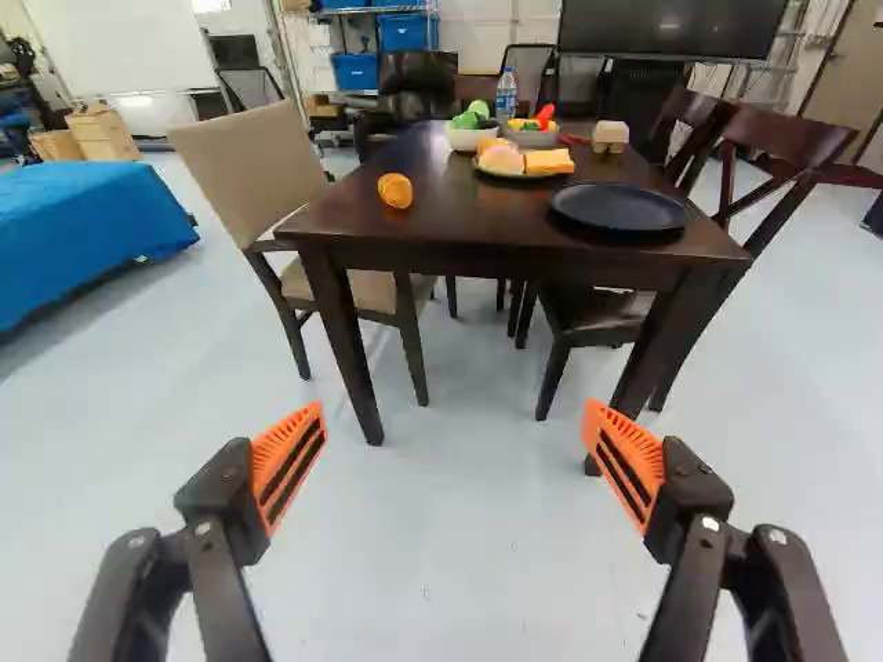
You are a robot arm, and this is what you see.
[INFO] the croissant @ x=398, y=192 breadth: 7.0 centimeters.
[INFO] the croissant @ x=398, y=192 observed depth: 63.5 centimeters.
[INFO] the empty plate @ x=620, y=208/the tan chair @ x=226, y=166 closer to camera: The empty plate.
